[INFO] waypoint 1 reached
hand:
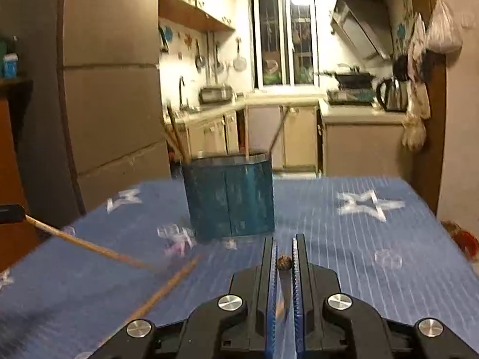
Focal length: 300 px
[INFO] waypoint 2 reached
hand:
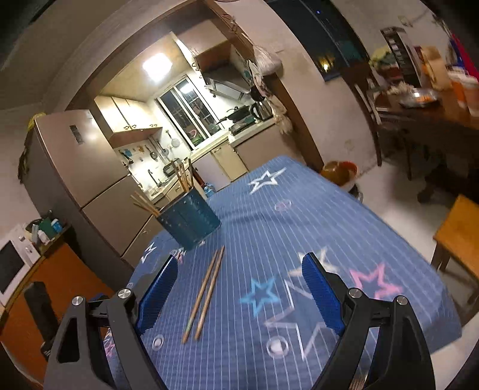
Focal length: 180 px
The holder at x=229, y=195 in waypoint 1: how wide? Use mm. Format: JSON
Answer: {"answer_mm": 147}
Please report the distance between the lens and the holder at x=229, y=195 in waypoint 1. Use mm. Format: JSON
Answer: {"answer_mm": 477}
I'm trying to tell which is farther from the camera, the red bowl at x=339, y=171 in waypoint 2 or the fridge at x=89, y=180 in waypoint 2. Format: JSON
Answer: {"answer": "red bowl"}
